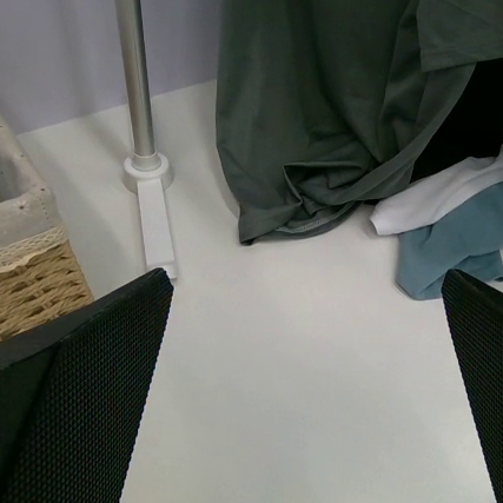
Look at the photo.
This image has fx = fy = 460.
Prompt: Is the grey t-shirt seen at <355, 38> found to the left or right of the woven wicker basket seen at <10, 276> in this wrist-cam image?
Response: right

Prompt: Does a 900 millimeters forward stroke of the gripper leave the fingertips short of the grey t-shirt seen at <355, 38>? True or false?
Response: False

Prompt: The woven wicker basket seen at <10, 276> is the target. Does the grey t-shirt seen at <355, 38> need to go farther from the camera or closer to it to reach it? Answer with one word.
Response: closer

